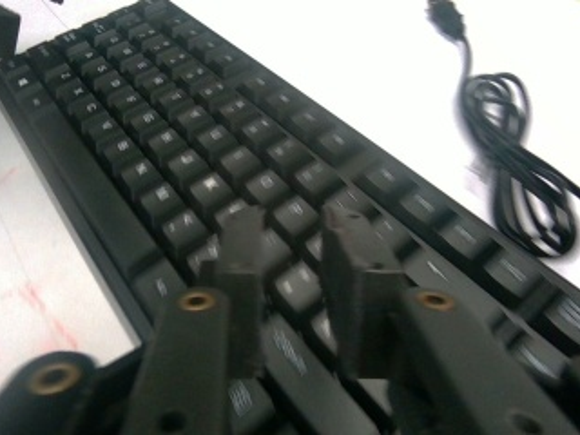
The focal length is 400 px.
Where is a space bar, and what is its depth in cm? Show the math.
Location: (116, 227)
Endpoints: (77, 202), (109, 180)
Apparent size = √((109 − 77)² + (202 − 180)²) = 39 px
Real size ≈ 1.6 cm
Distance from the camera = focal length × real size ÷ apparent size = 400 × 1.6 ÷ 39 = 16.4 cm
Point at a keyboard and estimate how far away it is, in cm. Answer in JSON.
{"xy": [173, 136], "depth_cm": 18.6}
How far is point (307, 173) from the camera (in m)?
0.166
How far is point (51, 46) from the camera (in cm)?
24.4
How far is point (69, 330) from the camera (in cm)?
15.4
